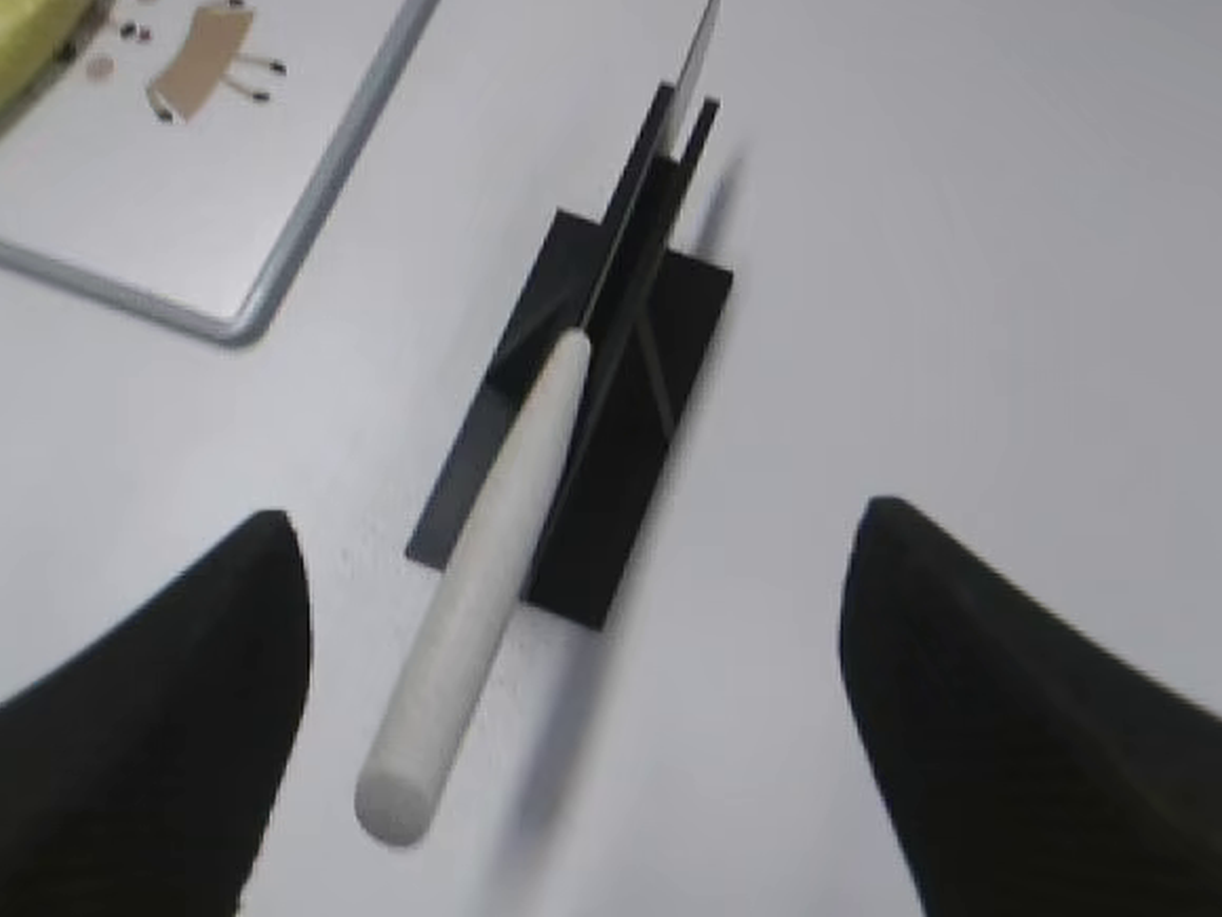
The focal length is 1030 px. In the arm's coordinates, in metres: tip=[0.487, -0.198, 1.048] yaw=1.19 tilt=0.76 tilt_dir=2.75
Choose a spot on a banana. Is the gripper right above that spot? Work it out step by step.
Banana: at (26, 1)
Going straight down, the gripper lands at: (559, 681)
Error right in the image: about -0.211 m
Error up in the image: about 0.257 m
Image right, in the arm's axes = (cos(yaw), sin(yaw)) = (cos(1.19), sin(1.19)) = (0.372, 0.928)
Image up, in the arm's axes = (-sin(yaw), cos(yaw)) = (-0.928, 0.372)
Move = error right * image right + error up * image up = -0.211 * (0.372, 0.928) + 0.257 * (-0.928, 0.372) = (-0.317, -0.100) m
Goal = tip + move = (0.487, -0.198) + (-0.317, -0.100) = (0.170, -0.298) m
Length of the move = sqrt((-0.317)^2 + (-0.100)^2) = 0.332 m
Lined up (within 0.02 m)? 0.332 >= 0.02, so no
